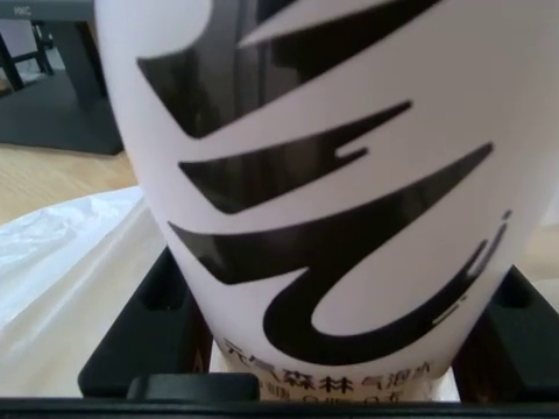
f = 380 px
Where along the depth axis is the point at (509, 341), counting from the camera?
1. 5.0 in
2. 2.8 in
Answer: 2
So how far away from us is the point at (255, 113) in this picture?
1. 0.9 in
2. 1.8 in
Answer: 2
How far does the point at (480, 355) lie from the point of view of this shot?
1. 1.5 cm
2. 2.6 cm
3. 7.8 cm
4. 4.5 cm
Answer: 3
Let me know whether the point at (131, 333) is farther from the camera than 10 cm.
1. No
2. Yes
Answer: 1
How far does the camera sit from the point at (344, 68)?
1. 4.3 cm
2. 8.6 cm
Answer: 1
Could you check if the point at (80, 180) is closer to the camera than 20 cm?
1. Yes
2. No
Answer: 2
